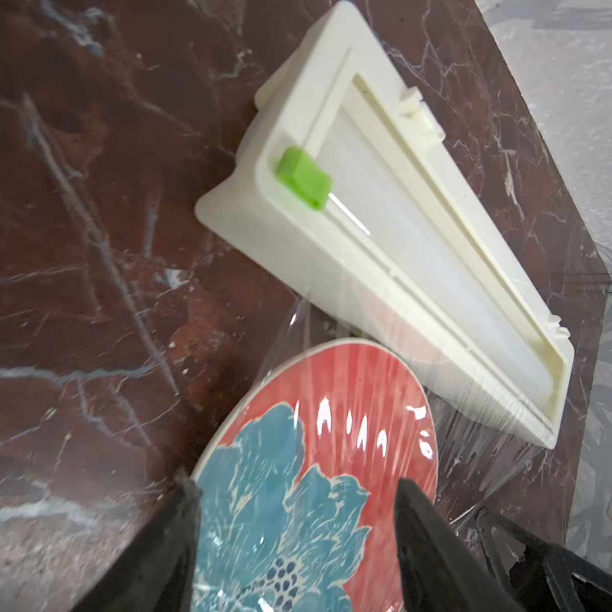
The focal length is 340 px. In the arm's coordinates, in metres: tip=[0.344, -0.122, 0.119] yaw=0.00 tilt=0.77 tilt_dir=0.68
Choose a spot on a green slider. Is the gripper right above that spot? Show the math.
Green slider: pixel (310, 183)
Going straight down, the gripper lands at: (173, 403)
Offset right in the image: about 0.026 m
Offset up in the image: about 0.092 m
Image right, in the arm's axes = (cos(yaw), sin(yaw)) = (cos(0.00), sin(0.00)) = (1.000, 0.000)
Image up, in the arm's axes = (-sin(yaw), cos(yaw)) = (0.000, 1.000)
Move = offset right * image right + offset up * image up = 0.026 * (1.000, 0.000) + 0.092 * (0.000, 1.000) = (0.026, 0.092) m
Goal = tip + move = (0.344, -0.122) + (0.026, 0.092) = (0.370, -0.030) m
Length of the move = sqrt(0.026^2 + 0.092^2) = 0.096 m
Lined up (within 0.02 m)? 0.096 >= 0.02, so no
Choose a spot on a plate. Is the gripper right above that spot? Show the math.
Plate: pixel (310, 453)
Going straight down, the gripper lands at: (173, 403)
Offset right in the image: about 0.083 m
Offset up in the image: about -0.043 m
Image right, in the arm's axes = (cos(yaw), sin(yaw)) = (cos(0.00), sin(0.00)) = (1.000, 0.000)
Image up, in the arm's axes = (-sin(yaw), cos(yaw)) = (0.000, 1.000)
Move = offset right * image right + offset up * image up = 0.083 * (1.000, 0.000) + (-0.043) * (0.000, 1.000) = (0.083, -0.043) m
Goal = tip + move = (0.344, -0.122) + (0.083, -0.043) = (0.427, -0.165) m
Length of the move = sqrt(0.083^2 + (-0.043)^2) = 0.093 m
Lined up (within 0.02 m)? 0.093 >= 0.02, so no
